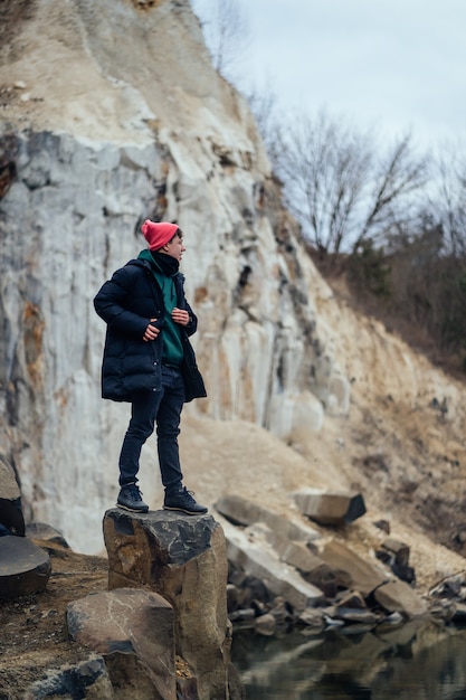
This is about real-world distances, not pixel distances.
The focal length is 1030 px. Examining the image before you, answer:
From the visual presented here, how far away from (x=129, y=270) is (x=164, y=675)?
8.67 ft

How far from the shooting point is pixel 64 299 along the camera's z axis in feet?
52.6

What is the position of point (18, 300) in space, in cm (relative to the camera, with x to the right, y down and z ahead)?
(-330, -77, 1583)

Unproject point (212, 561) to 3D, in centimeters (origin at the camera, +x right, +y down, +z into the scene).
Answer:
(-14, 144, 702)

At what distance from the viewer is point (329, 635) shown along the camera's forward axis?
14.3m

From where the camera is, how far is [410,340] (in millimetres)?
27781

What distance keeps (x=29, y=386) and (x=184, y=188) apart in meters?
4.89

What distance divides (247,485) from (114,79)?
25.3ft

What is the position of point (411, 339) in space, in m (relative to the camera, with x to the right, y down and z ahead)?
(4.88, -0.29, 28.11)

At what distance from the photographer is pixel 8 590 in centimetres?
691

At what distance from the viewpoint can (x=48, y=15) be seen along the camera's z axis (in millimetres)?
19219

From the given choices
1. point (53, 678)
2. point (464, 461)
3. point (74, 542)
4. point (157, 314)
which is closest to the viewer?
point (53, 678)

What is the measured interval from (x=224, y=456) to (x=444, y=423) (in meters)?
8.50

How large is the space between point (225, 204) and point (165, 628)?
14.1 metres

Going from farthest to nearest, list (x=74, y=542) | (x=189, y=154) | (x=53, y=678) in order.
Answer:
(x=189, y=154) > (x=74, y=542) > (x=53, y=678)

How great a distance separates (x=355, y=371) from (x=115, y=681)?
18.4 m

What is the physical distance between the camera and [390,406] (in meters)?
23.8

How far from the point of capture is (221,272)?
1916 centimetres

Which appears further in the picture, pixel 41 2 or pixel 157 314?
pixel 41 2

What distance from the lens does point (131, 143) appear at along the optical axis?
17.5 m

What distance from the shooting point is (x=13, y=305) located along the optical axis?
51.9 feet

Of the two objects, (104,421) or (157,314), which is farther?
(104,421)

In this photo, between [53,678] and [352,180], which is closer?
[53,678]
